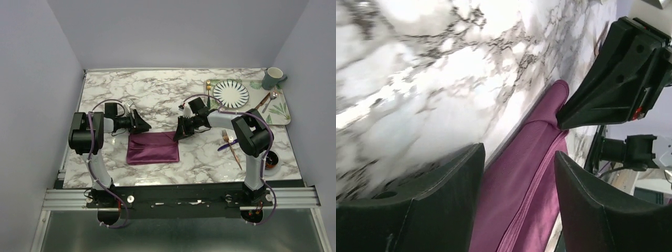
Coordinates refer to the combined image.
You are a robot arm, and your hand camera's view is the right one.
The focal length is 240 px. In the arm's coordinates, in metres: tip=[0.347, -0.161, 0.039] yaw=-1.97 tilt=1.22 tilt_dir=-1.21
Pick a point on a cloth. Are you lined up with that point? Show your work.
Cloth: pixel (528, 178)
Spot straight below the gripper: (485, 151)
Error right in the image ≈ 0.056 m
Error up in the image ≈ -0.038 m
Image right, in the arm's axes = (cos(yaw), sin(yaw)) = (cos(-1.97), sin(-1.97)) = (-0.389, -0.921)
Image up, in the arm's axes = (-sin(yaw), cos(yaw)) = (0.921, -0.389)
Move = error right · image right + error up · image up = 0.056 · (-0.389, -0.921) + (-0.038) · (0.921, -0.389) = (-0.057, -0.037) m
New position = tip + move = (0.347, -0.161) + (-0.057, -0.037) = (0.290, -0.198) m
Distance to move = √((-0.057)² + (-0.037)²) = 0.068 m
Lined up (within 0.02 m)? 0.068 ≥ 0.02, so no
